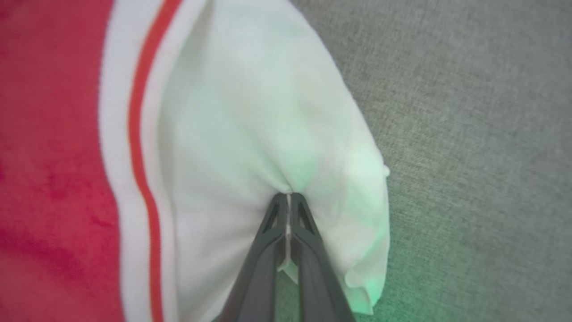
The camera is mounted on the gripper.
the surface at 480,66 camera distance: 0.09 m
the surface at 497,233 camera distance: 0.09 m
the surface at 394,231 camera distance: 0.09 m
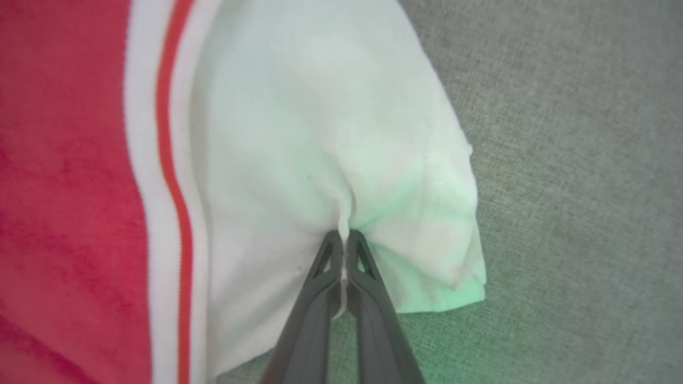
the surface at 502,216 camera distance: 0.09 m
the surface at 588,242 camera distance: 0.09 m
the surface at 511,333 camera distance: 0.09 m
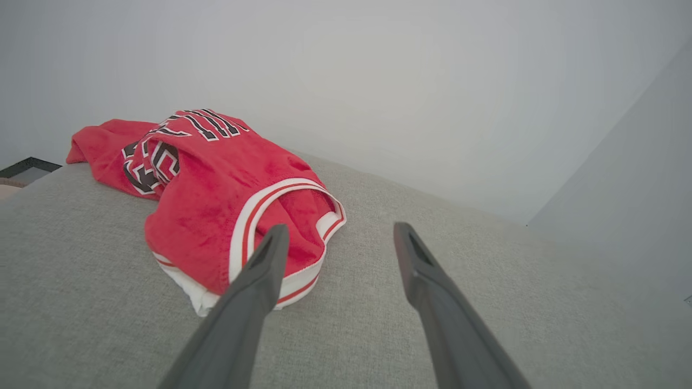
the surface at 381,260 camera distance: 0.28 m
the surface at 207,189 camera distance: 0.18 m
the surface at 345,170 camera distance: 0.45 m
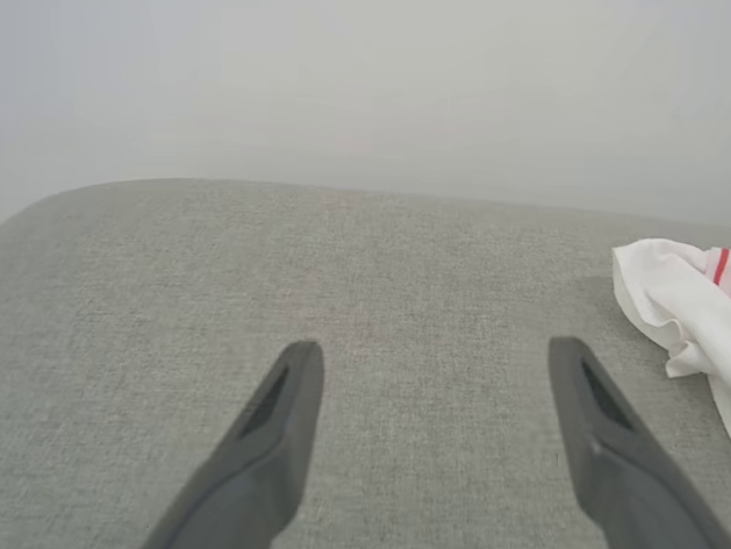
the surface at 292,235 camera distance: 0.34 m
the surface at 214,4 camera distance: 0.51 m
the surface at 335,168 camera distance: 0.58 m
